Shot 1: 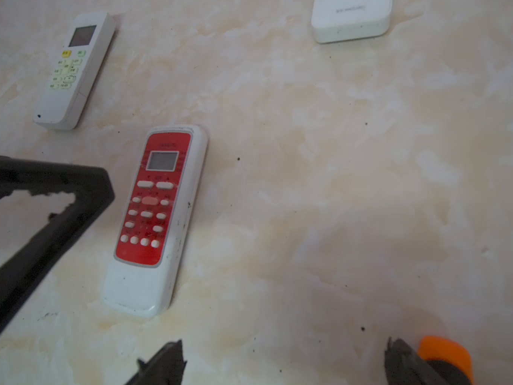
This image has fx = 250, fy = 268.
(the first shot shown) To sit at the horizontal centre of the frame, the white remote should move right.
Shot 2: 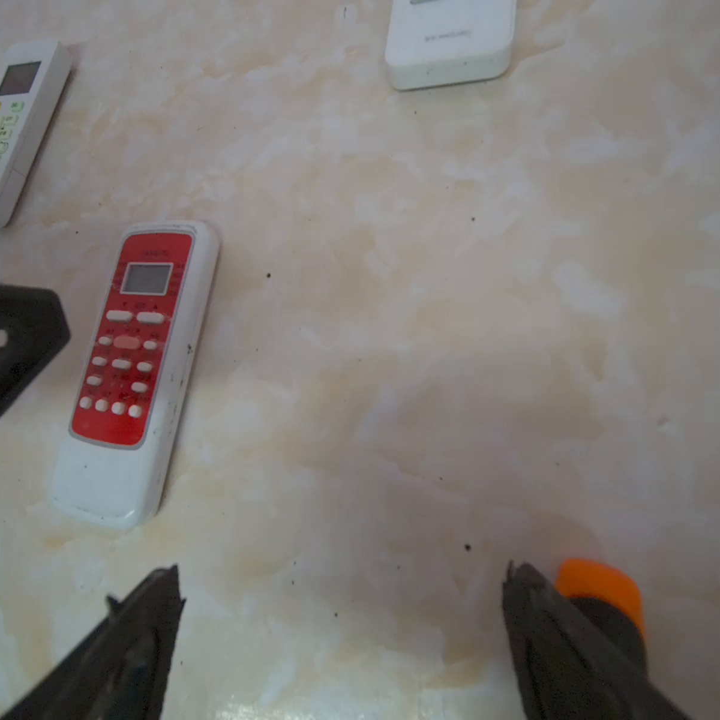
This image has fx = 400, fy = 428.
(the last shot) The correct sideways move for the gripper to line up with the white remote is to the left.
